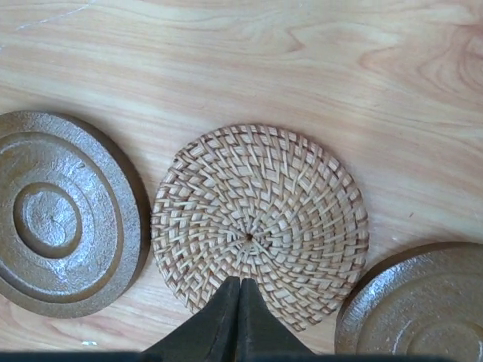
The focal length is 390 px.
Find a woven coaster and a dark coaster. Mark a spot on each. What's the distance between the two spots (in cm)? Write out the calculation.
Woven coaster: at (254, 203), depth ≈ 18.5 cm
Dark coaster: at (50, 199), depth ≈ 20.2 cm
Offset across the image ≈ 10.7 cm
Depth offset = 20.2 − 18.5 = 1.7 cm
Straight-line distance = √(offset across the image² + depth offset²) = √(10.7² + 1.7²) = 10.8 cm
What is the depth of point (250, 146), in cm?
17.9
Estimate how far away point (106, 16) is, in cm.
17.9
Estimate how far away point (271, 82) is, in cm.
17.4
